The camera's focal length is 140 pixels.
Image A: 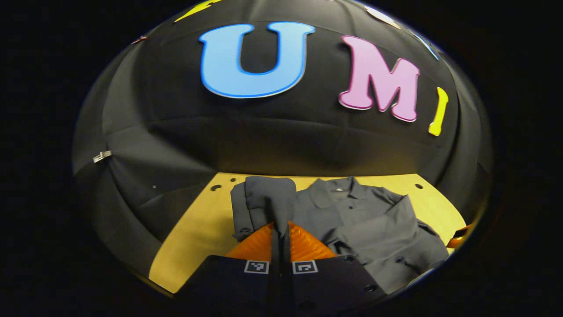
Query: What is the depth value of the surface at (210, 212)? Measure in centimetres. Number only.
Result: 36.0
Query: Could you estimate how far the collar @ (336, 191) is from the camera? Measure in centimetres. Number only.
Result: 46.9
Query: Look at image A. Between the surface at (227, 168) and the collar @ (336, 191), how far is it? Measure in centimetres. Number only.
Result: 42.7
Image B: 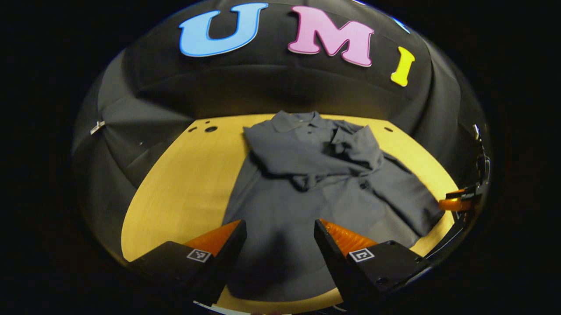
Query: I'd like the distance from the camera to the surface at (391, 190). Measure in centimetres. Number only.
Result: 22.7
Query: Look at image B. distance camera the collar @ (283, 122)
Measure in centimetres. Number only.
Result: 51.1
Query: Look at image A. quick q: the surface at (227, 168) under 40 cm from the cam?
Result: no
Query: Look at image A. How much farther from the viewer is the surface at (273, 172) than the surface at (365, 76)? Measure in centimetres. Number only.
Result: 24.7
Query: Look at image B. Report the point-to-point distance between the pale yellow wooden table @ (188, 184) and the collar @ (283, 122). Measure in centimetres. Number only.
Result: 40.0
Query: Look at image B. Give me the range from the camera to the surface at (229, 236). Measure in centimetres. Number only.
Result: 9.6
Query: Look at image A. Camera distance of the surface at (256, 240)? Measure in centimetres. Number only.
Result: 10.2
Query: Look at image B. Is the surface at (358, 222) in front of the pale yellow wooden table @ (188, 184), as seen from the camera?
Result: yes
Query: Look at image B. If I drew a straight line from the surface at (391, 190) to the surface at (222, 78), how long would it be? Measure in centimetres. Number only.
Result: 65.7
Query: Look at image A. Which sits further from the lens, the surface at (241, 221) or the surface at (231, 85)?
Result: surface at (231, 85)
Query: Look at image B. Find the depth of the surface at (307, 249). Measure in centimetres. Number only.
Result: 16.1
